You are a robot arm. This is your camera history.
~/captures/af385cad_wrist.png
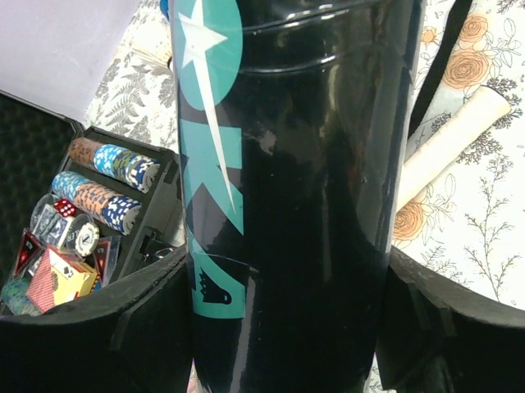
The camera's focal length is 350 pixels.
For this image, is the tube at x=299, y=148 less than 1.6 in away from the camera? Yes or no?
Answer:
No
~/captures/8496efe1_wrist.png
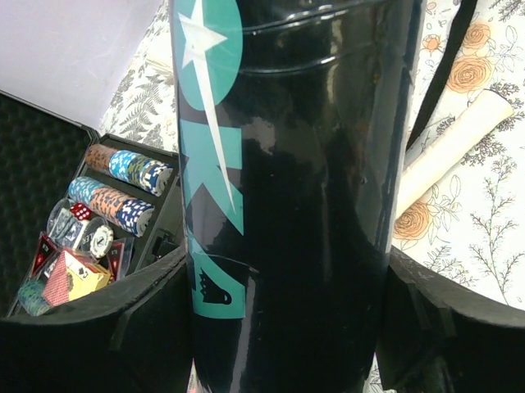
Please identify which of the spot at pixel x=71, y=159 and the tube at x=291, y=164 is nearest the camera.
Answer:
The tube at x=291, y=164
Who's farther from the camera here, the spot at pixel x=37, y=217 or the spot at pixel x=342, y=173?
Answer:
The spot at pixel x=37, y=217
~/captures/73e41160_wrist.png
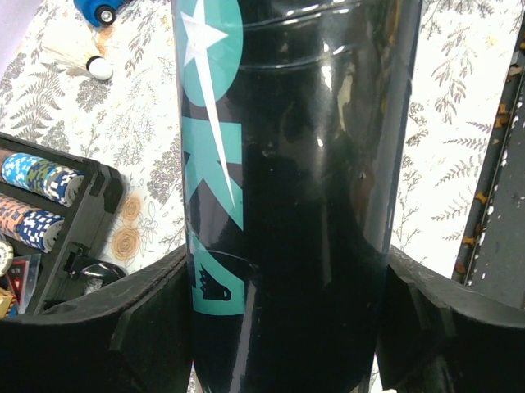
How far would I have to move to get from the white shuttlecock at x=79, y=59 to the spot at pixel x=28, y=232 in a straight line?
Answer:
9.5 in
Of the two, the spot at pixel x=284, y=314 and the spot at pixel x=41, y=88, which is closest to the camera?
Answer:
The spot at pixel x=284, y=314
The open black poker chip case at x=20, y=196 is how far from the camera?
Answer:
16.7 in
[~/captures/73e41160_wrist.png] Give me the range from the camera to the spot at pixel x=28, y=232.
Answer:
15.0 in
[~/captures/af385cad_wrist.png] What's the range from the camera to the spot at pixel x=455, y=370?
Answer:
2.4 in
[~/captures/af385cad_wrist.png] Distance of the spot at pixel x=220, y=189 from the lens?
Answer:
3.2 in
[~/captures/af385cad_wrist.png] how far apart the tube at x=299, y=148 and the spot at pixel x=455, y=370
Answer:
2.0 in
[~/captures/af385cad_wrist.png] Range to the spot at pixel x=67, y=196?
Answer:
18.6 in
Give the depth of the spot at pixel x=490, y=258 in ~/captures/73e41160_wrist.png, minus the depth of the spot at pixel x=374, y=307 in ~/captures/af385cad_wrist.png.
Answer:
6.8 in
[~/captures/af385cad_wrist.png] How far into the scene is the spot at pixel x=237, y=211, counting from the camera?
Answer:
3.2 in
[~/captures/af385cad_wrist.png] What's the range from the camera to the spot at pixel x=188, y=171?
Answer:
3.4 in
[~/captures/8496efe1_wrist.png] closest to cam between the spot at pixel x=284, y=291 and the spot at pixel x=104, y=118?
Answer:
The spot at pixel x=284, y=291
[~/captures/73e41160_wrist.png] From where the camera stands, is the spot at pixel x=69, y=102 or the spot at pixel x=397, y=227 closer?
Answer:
The spot at pixel x=397, y=227
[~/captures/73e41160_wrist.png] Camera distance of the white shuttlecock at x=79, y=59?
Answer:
19.1 in
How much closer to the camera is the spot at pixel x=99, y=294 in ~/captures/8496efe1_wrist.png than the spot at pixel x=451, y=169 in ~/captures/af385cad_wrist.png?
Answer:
7.6 in
